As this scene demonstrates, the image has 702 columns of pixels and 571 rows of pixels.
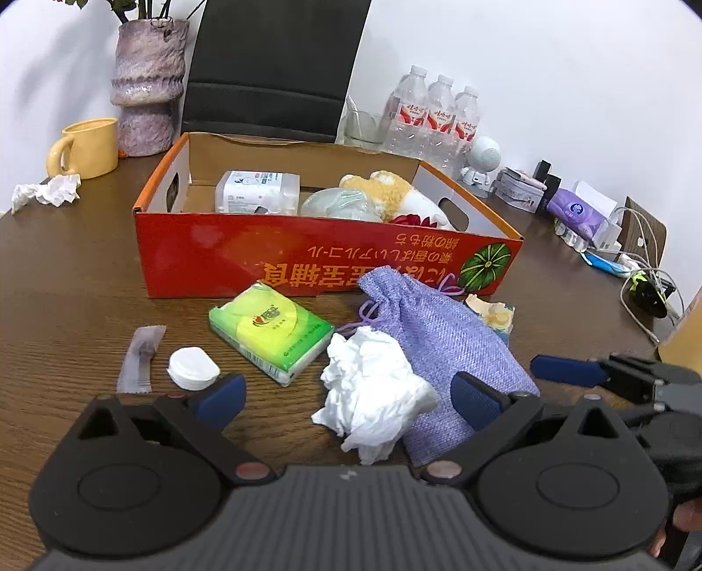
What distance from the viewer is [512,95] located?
1.967ft

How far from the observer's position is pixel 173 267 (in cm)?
20.0

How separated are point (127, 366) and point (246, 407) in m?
0.078

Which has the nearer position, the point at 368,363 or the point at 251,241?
the point at 368,363

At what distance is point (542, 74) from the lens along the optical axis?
564 millimetres

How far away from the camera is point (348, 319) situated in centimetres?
24.9

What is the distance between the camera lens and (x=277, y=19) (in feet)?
1.181

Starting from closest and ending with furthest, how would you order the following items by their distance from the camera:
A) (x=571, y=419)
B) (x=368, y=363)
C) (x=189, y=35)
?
(x=571, y=419), (x=368, y=363), (x=189, y=35)

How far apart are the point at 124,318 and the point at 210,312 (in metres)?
0.071

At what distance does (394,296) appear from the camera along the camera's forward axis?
229mm

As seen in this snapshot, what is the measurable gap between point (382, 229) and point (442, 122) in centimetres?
48.2

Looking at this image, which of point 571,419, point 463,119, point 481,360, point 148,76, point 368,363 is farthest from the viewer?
point 463,119

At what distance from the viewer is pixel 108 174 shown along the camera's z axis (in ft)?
1.203

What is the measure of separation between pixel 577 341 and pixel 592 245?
43.2 centimetres

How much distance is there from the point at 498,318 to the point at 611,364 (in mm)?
99

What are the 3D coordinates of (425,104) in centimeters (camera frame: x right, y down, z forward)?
(14.9, -37.1, 55.4)

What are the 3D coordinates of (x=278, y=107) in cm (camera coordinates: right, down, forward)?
(-11.2, -29.4, 45.2)

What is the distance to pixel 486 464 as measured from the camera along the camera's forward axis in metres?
0.061

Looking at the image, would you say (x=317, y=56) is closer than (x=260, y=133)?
Yes

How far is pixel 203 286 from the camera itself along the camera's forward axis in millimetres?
219

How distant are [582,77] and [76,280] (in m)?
1.094

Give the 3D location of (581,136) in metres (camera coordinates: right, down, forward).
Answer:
(0.666, -0.451, 0.687)

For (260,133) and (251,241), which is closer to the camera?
(251,241)
